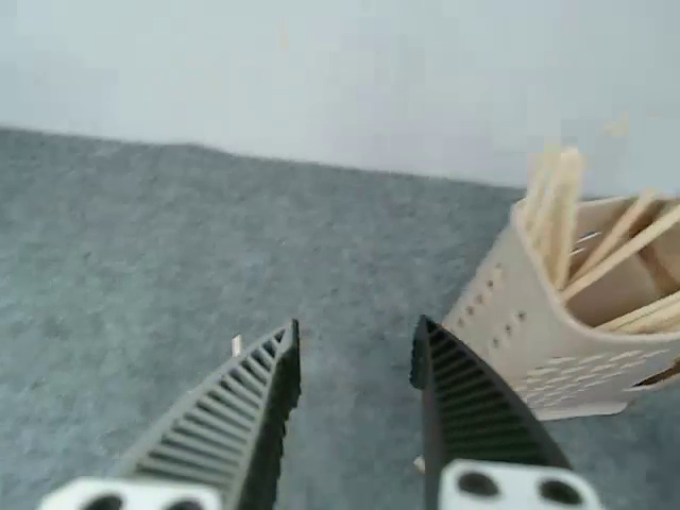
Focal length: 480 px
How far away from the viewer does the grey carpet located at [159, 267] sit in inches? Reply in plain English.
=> Maybe 14.1 inches.
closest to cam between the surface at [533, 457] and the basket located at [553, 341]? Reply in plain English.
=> The surface at [533, 457] is closest.
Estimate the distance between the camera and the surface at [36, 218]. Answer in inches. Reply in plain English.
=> It's about 14.5 inches away.
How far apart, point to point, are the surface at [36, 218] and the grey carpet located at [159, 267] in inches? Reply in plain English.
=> About 4.1 inches.
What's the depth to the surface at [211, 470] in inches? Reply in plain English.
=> About 3.1 inches.
